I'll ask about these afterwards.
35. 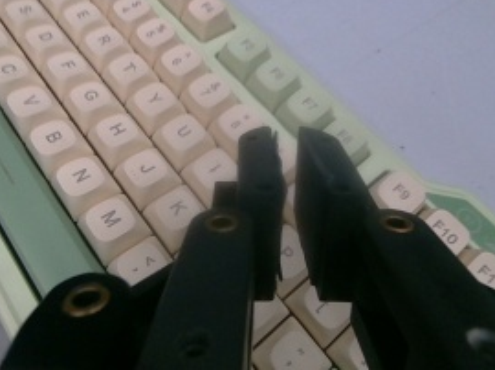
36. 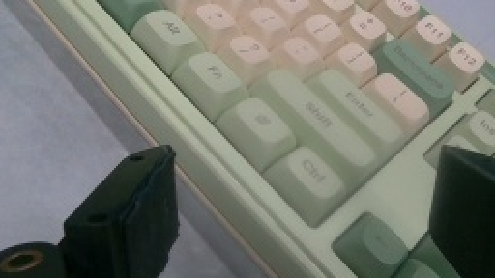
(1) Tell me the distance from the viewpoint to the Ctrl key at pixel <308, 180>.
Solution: around 129 mm
